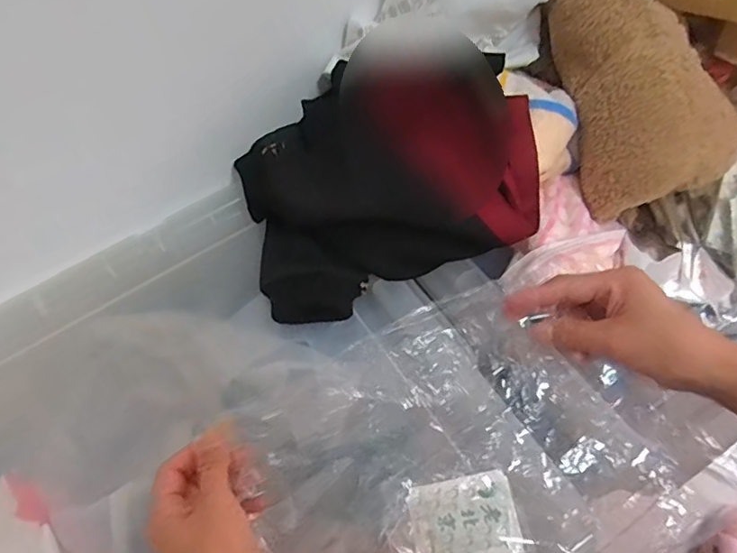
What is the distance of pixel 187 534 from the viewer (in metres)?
0.313

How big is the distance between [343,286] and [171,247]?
205 mm

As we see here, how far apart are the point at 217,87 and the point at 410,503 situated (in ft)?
1.649

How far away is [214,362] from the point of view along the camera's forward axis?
51.2 centimetres

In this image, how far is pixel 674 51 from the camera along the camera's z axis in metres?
0.461

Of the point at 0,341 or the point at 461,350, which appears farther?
the point at 0,341

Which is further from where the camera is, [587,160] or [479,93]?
[587,160]

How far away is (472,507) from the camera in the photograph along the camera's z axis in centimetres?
41.7

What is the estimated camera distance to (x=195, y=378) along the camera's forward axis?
52.7 cm

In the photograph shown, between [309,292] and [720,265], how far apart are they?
0.362 m

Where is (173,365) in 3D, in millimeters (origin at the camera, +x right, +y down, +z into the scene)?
(-193, 88, 537)

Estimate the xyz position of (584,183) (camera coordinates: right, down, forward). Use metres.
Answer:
(0.197, -0.085, 0.502)

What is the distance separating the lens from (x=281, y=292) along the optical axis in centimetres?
49.5

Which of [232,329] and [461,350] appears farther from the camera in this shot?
[232,329]

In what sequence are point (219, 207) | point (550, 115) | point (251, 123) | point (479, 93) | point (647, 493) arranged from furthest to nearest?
point (251, 123)
point (219, 207)
point (550, 115)
point (479, 93)
point (647, 493)

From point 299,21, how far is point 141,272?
313mm

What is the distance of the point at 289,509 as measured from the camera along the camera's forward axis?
422mm

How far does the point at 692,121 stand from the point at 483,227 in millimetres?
187

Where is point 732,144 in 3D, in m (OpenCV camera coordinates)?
(0.303, -0.110, 0.459)

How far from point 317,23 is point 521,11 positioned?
0.684 ft

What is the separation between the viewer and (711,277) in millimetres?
482

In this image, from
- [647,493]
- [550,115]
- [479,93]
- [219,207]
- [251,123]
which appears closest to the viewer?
[647,493]

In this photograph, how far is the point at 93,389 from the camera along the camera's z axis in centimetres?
53.5
